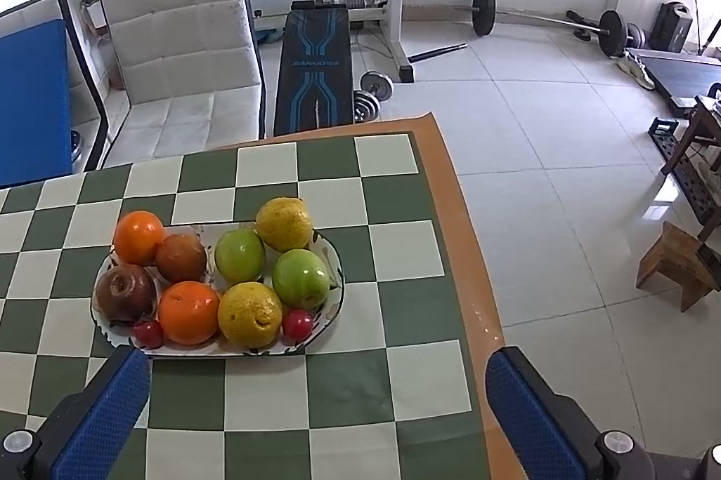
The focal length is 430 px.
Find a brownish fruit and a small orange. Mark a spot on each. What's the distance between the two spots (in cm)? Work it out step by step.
Brownish fruit: at (180, 257), depth ~ 41.8 cm
Small orange: at (187, 304), depth ~ 38.3 cm
Offset across the image ~ 4.5 cm
Depth offset = 41.8 - 38.3 = 3.5 cm
Total distance = sqrt(offset across the image**2 + depth offset**2) = sqrt(4.5**2 + 3.5**2) = 5.7 cm
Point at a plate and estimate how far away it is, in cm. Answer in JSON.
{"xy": [325, 317], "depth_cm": 40.4}
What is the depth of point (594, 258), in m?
1.235
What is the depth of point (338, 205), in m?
0.510
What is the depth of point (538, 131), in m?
1.601
